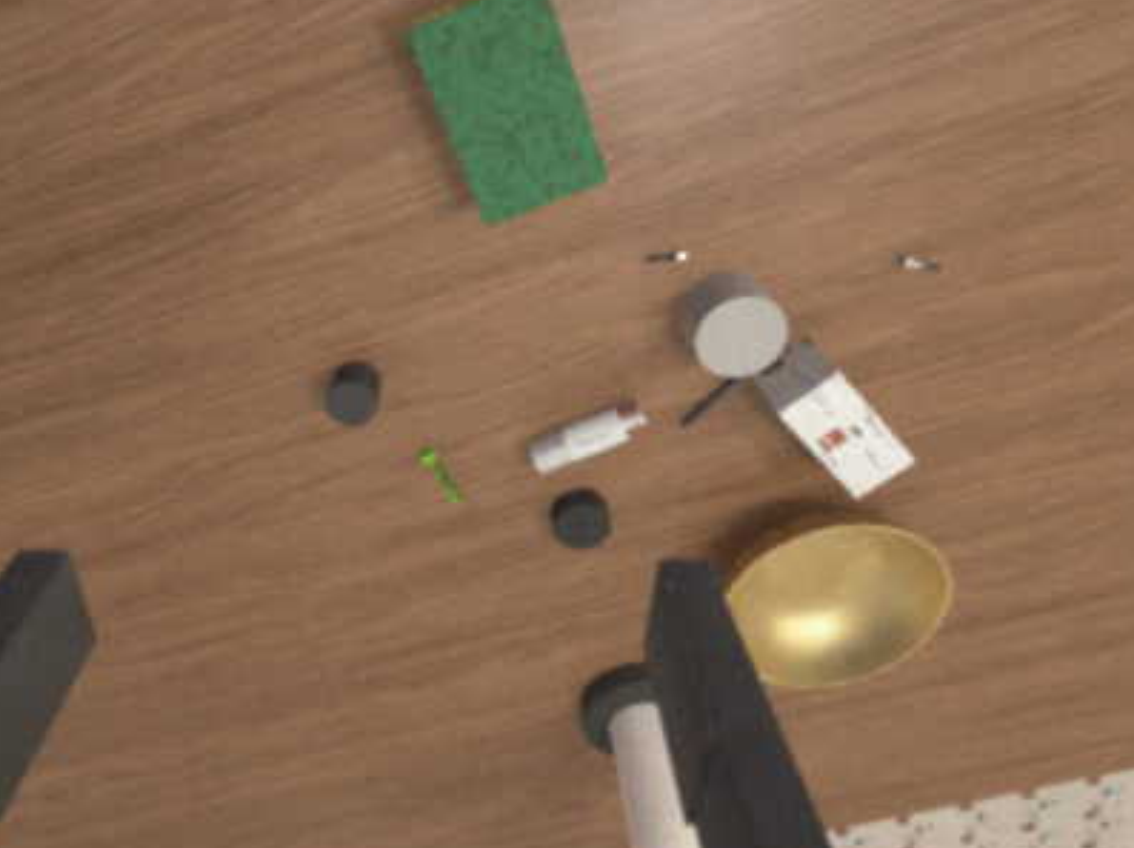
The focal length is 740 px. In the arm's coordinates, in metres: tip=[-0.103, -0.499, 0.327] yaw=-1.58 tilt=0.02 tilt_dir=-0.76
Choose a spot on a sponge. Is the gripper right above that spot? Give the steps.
Sponge: pixel (509, 98)
Going straight down, the gripper lands at: (432, 161)
Gap right in the picture ≈ 0.036 m
Gap up in the picture ≈ 0.040 m
Picture right, in the arm's axes = (cos(yaw), sin(yaw)) = (cos(-1.58), sin(-1.58)) = (-0.009, -1.000)
Picture up, in the arm's axes = (-sin(yaw), cos(yaw)) = (1.000, -0.009)
Move = gap right × picture right + gap up × picture up = 0.036 × (-0.009, -1.000) + 0.040 × (1.000, -0.009) = (0.040, -0.036) m
Target = tip + move = (-0.103, -0.499) + (0.040, -0.036) = (-0.063, -0.535) m
Distance to move = √(0.040² + (-0.036)²) = 0.054 m
Lined up (within 0.02 m)? 0.054 ≥ 0.02, so no
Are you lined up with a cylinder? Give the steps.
Cylinder: pixel (732, 324)
Going straight down, the gripper lands at: (432, 161)
Gap right in the picture ≈ 0.158 m
Gap up in the picture ≈ -0.074 m
Picture right, in the arm's axes = (cos(yaw), sin(yaw)) = (cos(-1.58), sin(-1.58)) = (-0.009, -1.000)
Picture up, in the arm's axes = (-sin(yaw), cos(yaw)) = (1.000, -0.009)
Move = gap right × picture right + gap up × picture up = 0.158 × (-0.009, -1.000) + (-0.074) × (1.000, -0.009) = (-0.075, -0.157) m
Target = tip + move = (-0.103, -0.499) + (-0.075, -0.157) = (-0.178, -0.656) m
Distance to move = √((-0.075)² + (-0.157)²) = 0.174 m
Lined up (within 0.02 m)? 0.174 ≥ 0.02, so no
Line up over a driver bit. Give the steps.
Driver bit: pixel (709, 401)
Going straight down, the gripper lands at: (432, 161)
Gap right in the picture ≈ 0.166 m
Gap up in the picture ≈ -0.139 m
Picture right, in the arm's axes = (cos(yaw), sin(yaw)) = (cos(-1.58), sin(-1.58)) = (-0.009, -1.000)
Picture up, in the arm's axes = (-sin(yaw), cos(yaw)) = (1.000, -0.009)
Move = gap right × picture right + gap up × picture up = 0.166 × (-0.009, -1.000) + (-0.139) × (1.000, -0.009) = (-0.140, -0.165) m
Target = tip + move = (-0.103, -0.499) + (-0.140, -0.165) = (-0.243, -0.664) m
Distance to move = √((-0.140)² + (-0.165)²) = 0.216 m
Lined up to begin with (within 0.02 m)? 0.216 ≥ 0.02, so no
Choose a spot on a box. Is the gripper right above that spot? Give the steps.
Box: pixel (832, 418)
Going straight down, the gripper lands at: (432, 161)
Gap right in the picture ≈ 0.219 m
Gap up in the picture ≈ -0.125 m
Picture right, in the arm's axes = (cos(yaw), sin(yaw)) = (cos(-1.58), sin(-1.58)) = (-0.009, -1.000)
Picture up, in the arm's axes = (-sin(yaw), cos(yaw)) = (1.000, -0.009)
Move = gap right × picture right + gap up × picture up = 0.219 × (-0.009, -1.000) + (-0.125) × (1.000, -0.009) = (-0.127, -0.218) m
Target = tip + move = (-0.103, -0.499) + (-0.127, -0.218) = (-0.230, -0.717) m
Distance to move = √((-0.127)² + (-0.218)²) = 0.252 m
Lined up (within 0.02 m)? 0.252 ≥ 0.02, so no
